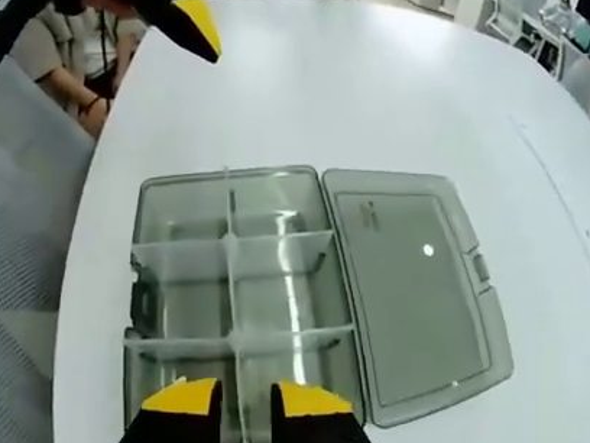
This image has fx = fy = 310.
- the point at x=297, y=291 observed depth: 19.6 centimetres
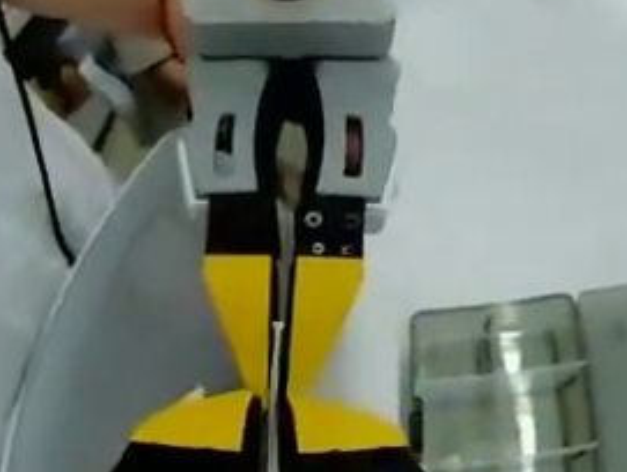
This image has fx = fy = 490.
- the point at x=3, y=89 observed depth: 23.5 centimetres
